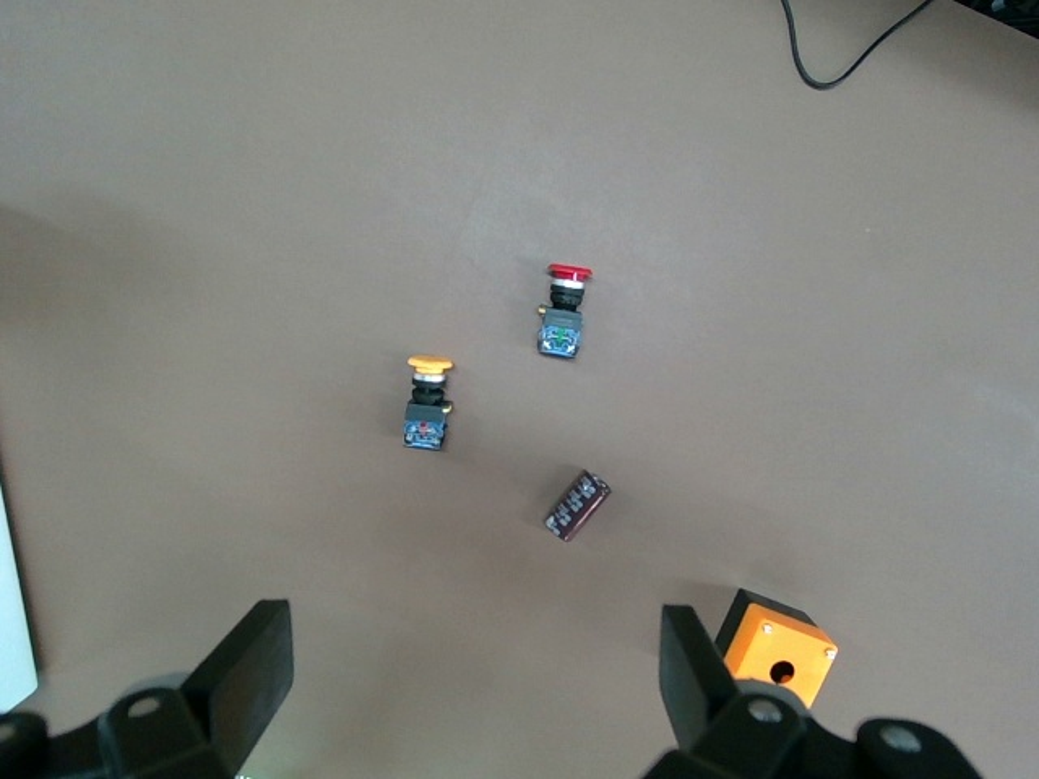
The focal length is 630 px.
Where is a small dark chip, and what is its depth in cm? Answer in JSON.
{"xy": [590, 490], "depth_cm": 55.8}
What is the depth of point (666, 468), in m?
0.581
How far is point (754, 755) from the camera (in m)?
0.094
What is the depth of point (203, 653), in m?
0.613
